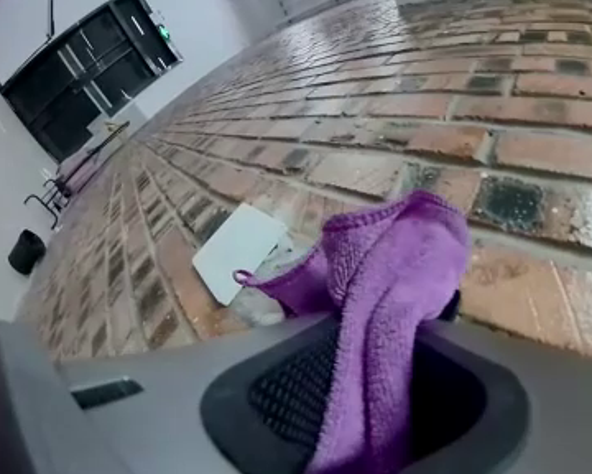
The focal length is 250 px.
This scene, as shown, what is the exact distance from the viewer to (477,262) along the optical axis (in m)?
0.12

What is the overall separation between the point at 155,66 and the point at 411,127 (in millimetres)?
5909

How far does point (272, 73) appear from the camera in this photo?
822mm

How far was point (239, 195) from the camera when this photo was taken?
338 millimetres

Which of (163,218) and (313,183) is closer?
(313,183)

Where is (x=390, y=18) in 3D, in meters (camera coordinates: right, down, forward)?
(0.282, -0.746, 0.607)

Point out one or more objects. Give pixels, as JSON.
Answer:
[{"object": "big black screen", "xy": [96, 71]}]

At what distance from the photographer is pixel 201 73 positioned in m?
4.60

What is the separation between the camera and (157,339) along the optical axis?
260mm

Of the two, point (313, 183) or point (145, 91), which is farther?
point (145, 91)

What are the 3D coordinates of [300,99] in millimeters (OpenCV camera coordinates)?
(-3, -272, 456)

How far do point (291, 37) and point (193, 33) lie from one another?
4.26 m

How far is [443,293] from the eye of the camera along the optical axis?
92 millimetres

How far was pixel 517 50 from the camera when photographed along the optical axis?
0.20 m

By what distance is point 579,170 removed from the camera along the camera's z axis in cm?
9.7

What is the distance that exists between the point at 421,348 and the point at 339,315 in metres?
0.04

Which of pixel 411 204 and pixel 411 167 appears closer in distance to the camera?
pixel 411 204

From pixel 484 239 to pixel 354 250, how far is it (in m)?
0.10
